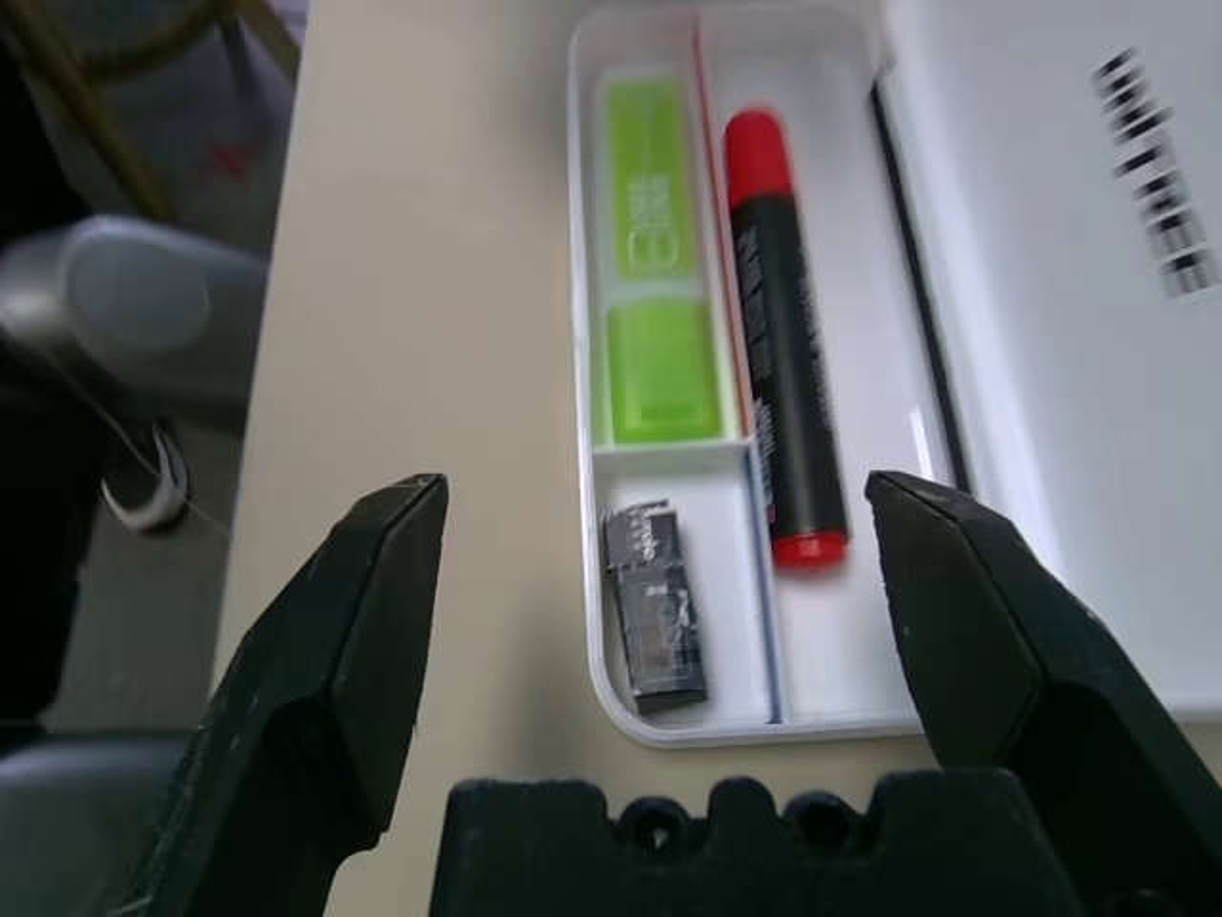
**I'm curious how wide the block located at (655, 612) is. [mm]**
Roughly 15 millimeters

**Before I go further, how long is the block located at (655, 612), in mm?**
Roughly 40 millimeters

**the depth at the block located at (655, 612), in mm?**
Roughly 154 millimeters

